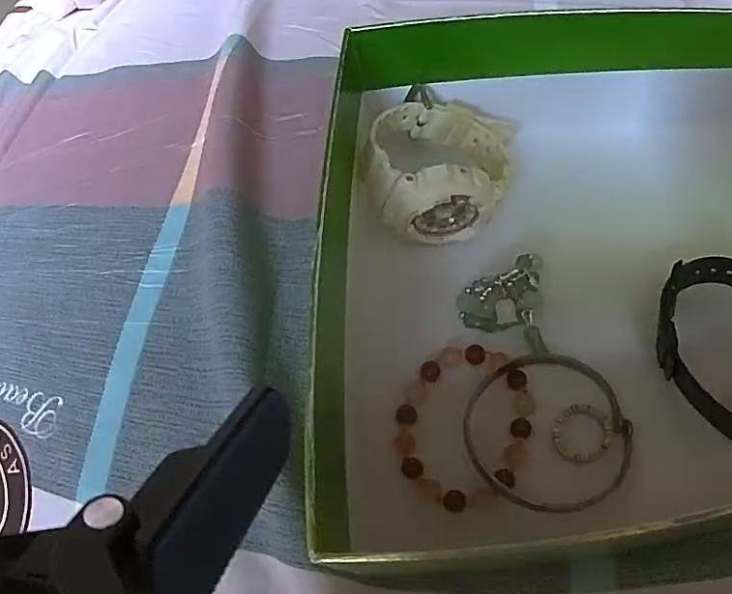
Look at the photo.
point (572, 77) vs point (478, 477) nearer - point (478, 477)
estimated 3D distance, point (322, 41) to point (94, 442) - 0.269 metres
point (633, 349) observed depth - 0.215 metres
deeper object, point (150, 142) vs point (94, 442) - point (150, 142)
measured depth of point (322, 41) - 0.356 metres
